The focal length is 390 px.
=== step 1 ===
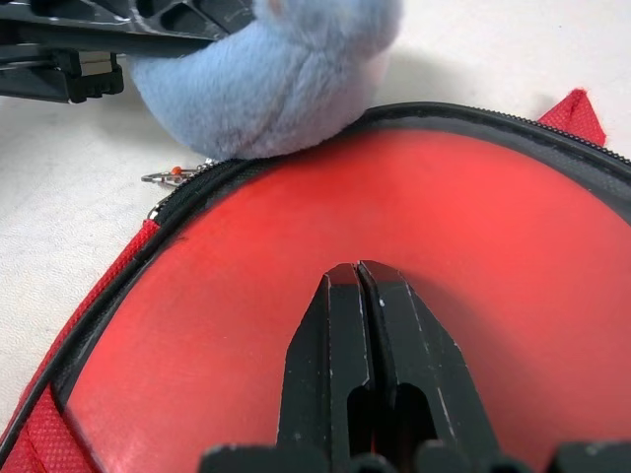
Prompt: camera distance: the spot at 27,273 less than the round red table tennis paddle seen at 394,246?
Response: no

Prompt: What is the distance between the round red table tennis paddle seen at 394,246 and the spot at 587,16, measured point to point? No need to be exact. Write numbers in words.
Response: sixteen centimetres

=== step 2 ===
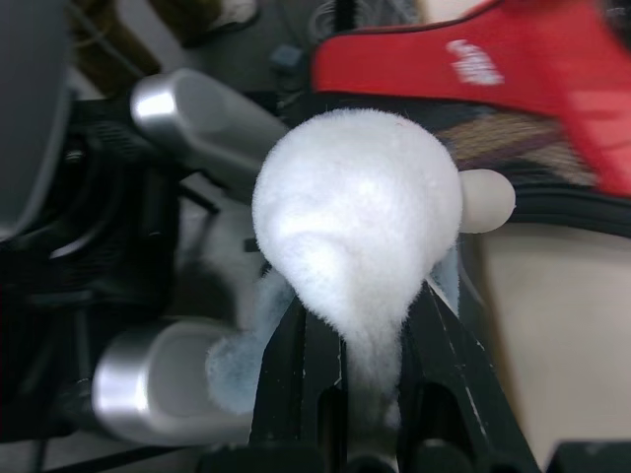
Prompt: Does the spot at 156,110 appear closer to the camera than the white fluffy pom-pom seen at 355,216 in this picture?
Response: no

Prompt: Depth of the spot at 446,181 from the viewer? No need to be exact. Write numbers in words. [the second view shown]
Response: eight centimetres

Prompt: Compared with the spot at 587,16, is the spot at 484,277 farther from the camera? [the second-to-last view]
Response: no

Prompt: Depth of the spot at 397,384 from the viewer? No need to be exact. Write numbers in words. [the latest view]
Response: seven centimetres

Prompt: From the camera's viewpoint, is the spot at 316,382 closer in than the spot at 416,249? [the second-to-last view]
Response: yes

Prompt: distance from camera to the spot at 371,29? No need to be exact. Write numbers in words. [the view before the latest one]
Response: eight centimetres

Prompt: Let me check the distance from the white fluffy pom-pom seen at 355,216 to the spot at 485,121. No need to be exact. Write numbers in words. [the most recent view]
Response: fourteen centimetres

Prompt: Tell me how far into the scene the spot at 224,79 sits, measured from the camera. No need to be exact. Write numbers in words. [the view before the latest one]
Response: nine centimetres

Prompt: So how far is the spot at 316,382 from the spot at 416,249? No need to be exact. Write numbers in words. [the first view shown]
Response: six centimetres

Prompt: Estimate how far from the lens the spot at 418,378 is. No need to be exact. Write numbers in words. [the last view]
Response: six centimetres

